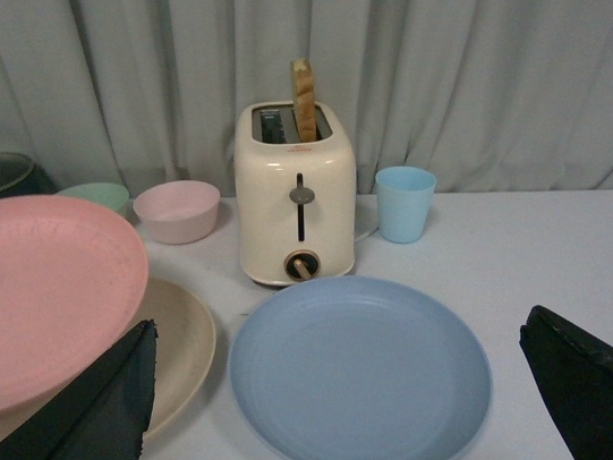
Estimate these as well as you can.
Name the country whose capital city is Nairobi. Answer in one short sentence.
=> Nairobi is the capital of Kenya.
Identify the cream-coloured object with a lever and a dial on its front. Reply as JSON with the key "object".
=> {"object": "toaster"}
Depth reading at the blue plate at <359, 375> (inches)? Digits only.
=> 16.3
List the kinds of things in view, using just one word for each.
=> toaster, bread, plates, bowls, cup, curtain, table, gripper
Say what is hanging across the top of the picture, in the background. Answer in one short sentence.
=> It is a grey curtain.
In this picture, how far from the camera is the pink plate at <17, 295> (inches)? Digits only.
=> 15.6
